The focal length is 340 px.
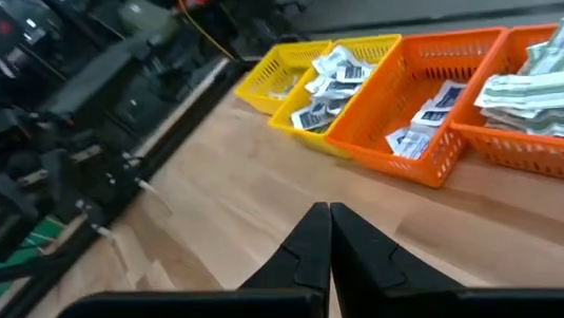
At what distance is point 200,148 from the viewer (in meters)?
0.630

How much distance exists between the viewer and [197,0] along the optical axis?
2.327 m

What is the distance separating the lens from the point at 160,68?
313.4 cm

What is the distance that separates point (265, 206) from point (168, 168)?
31.1 centimetres

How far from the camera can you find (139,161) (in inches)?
27.71

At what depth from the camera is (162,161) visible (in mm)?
689

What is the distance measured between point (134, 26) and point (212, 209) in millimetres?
2954

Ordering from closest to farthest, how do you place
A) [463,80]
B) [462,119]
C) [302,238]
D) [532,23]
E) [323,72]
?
[302,238]
[462,119]
[463,80]
[323,72]
[532,23]

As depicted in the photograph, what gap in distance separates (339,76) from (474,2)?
182.7 cm

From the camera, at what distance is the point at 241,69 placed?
744 millimetres

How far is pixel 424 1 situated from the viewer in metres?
2.067

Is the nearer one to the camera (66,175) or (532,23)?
(66,175)

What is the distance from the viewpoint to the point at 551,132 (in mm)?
214

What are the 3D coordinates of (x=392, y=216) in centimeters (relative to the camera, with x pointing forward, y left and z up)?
(30.2, -9.9, -5.1)

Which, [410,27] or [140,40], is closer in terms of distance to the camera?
[140,40]

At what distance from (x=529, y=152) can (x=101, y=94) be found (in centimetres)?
101.8

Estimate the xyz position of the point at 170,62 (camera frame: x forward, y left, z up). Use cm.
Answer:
(313.2, 100.6, 86.6)

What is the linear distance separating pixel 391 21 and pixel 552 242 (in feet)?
7.179

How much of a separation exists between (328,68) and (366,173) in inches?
6.29

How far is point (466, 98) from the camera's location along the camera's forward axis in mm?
260

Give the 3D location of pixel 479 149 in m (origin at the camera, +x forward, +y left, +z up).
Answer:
(0.265, -0.157, 0.008)

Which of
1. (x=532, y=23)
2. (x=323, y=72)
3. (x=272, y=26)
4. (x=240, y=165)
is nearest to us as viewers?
(x=323, y=72)

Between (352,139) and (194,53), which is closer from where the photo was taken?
(352,139)
